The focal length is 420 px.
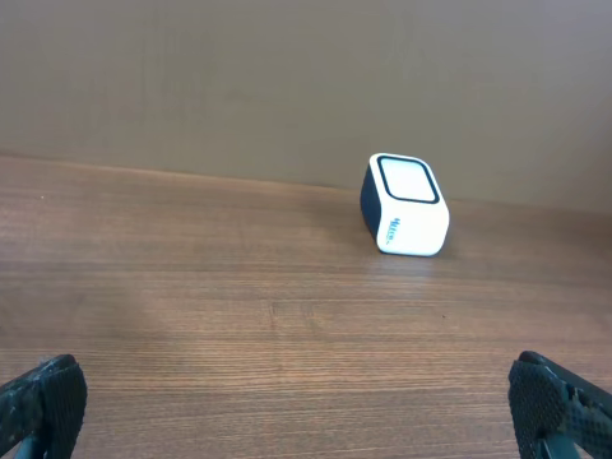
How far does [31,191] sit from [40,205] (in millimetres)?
39

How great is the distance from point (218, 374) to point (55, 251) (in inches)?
8.50

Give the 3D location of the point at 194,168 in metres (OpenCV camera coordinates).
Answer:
(-0.164, -0.089, 0.604)

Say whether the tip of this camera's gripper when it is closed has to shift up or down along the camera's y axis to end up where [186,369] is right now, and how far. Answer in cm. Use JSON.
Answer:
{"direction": "down", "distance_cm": 7.0}

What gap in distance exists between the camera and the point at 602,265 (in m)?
0.594

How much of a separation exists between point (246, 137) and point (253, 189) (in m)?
0.075

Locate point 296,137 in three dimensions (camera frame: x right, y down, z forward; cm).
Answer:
(-1.4, -13.5, 60.5)

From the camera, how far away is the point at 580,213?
0.762 metres

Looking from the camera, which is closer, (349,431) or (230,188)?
(349,431)

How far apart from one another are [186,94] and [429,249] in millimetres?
373

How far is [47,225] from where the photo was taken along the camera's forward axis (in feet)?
1.410

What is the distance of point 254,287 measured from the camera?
40.5 cm

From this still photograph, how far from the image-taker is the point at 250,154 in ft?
1.992

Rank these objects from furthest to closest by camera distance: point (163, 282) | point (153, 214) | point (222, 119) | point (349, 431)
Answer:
point (222, 119) > point (153, 214) > point (163, 282) > point (349, 431)

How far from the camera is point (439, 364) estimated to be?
0.361 m

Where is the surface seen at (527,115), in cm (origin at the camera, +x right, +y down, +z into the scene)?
(34.6, -17.9, 64.9)

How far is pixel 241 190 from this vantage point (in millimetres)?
588

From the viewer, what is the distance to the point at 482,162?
0.680m

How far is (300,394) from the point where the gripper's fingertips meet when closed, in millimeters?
228

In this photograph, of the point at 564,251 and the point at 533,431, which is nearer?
the point at 533,431

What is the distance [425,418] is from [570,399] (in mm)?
260

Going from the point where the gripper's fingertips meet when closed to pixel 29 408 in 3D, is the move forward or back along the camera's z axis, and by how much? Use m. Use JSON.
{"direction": "back", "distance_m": 0.021}

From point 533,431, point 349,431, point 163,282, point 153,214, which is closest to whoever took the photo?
point 533,431

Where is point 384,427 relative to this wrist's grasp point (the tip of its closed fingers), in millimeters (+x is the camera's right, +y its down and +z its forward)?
(58, 107, 199)

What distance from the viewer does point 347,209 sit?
59.8 centimetres

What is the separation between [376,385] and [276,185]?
36.5 cm
